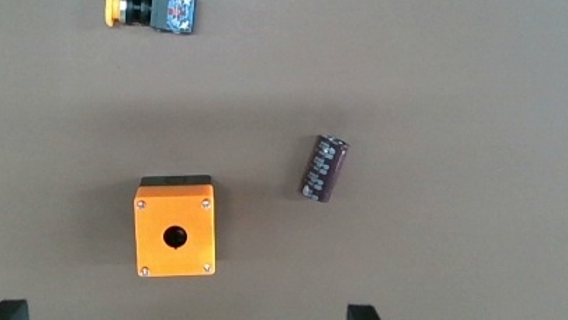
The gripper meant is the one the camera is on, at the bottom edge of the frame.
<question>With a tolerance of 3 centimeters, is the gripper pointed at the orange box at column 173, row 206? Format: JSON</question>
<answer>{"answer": false}</answer>
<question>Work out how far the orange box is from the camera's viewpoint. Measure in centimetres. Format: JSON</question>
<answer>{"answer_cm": 48.8}</answer>
